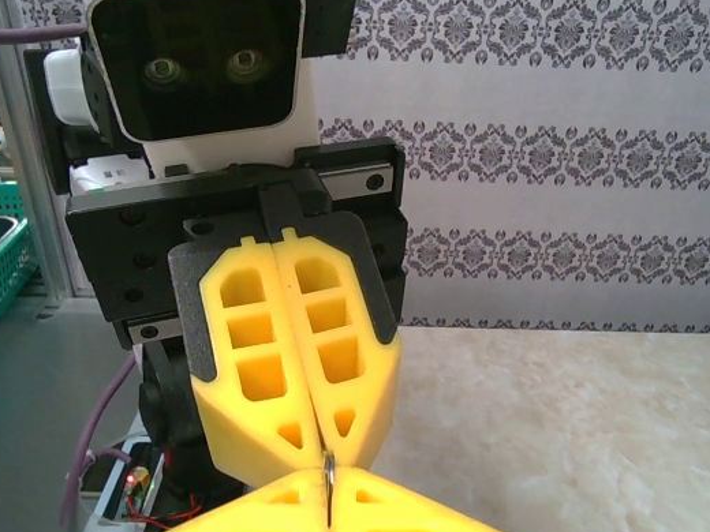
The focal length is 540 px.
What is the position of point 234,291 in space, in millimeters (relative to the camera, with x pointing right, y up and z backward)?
(-30, -6, -132)

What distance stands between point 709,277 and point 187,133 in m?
0.798

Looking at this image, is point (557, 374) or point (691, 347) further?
point (691, 347)

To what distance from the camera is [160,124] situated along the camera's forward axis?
0.132 meters

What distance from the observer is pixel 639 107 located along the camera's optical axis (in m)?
0.635

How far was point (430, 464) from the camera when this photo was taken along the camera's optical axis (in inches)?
18.63

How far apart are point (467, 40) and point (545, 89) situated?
0.348 feet

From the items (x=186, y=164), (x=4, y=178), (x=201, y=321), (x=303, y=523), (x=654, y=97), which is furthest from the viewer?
(x=4, y=178)

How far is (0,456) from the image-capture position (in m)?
0.445

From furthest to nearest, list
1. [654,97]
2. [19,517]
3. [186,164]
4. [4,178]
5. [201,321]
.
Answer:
[4,178] > [654,97] > [19,517] > [186,164] > [201,321]

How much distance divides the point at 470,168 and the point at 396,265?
502mm

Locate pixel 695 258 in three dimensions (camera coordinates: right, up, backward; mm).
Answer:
(450, 9, -727)

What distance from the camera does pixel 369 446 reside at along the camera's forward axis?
0.389ft

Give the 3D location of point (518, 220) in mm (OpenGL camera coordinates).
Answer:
(205, 57, -692)

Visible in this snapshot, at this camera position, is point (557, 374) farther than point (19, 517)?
Yes

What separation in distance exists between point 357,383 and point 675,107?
0.666 meters

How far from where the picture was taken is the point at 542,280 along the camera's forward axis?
0.732m

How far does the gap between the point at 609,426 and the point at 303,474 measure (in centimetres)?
53.2

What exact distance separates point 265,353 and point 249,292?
20mm

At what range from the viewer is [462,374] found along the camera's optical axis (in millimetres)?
592

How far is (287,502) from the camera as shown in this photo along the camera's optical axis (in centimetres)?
7.8

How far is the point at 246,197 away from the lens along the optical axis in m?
0.152

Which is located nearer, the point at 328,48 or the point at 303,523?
the point at 303,523
